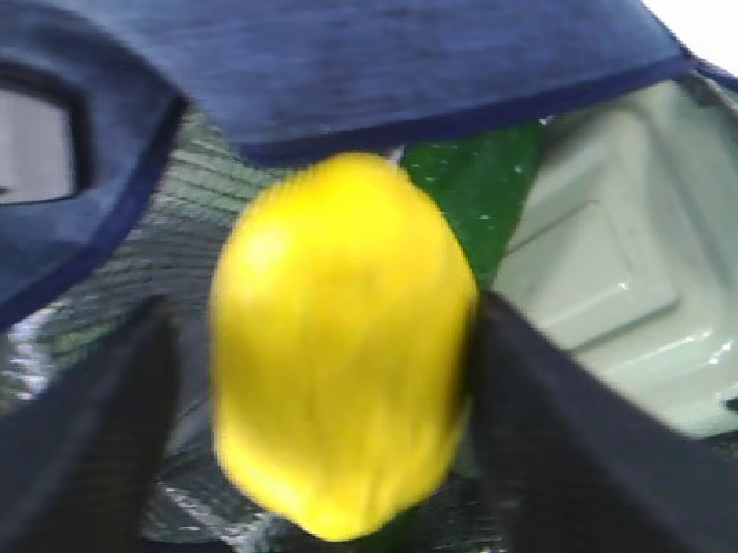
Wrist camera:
Lining my fingers up with the blurred lemon seen at (338, 339) takes a sideways move of 0.3 cm to the right.
The scene depth at the blurred lemon seen at (338, 339) is 10.3 cm.
